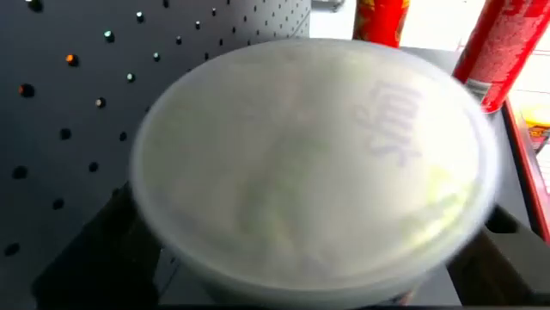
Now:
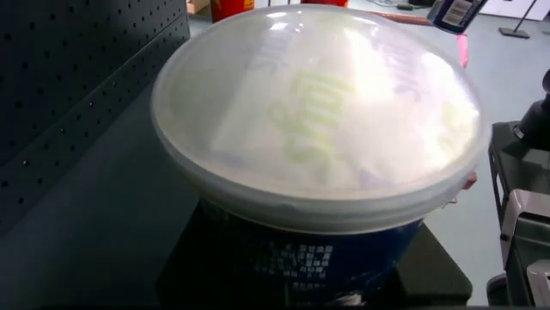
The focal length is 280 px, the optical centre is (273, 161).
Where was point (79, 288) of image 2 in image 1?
out of view
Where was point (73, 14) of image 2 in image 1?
[232, 34]
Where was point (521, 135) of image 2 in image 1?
out of view
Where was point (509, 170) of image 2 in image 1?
out of view
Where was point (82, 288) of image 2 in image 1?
out of view
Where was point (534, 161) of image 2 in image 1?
out of view
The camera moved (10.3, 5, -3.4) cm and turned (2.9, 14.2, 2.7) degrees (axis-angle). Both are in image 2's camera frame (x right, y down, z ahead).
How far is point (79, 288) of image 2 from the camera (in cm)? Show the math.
Match in image 1: out of view, so can't triangulate
Depth by eye ≈ 21.9 cm
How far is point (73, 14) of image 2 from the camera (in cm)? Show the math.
Match in image 1: (232, 34)
Lens distortion: small
Without the rotation = (232, 34) rotated by (-2.9, -14.2, -2.7) degrees = (153, 46)
Disparity in x = 153 - 73 = 80 px
Pixels from centre = 153 - 273 = -120 px
Depth = (focal length × move right - pixels from centre × move ahead) / disparity = (280 × 10.3 - (-120) × (-3.4)) / 80 = (2884 - 408) / 80 = 2476 / 80 = 30.9 cm
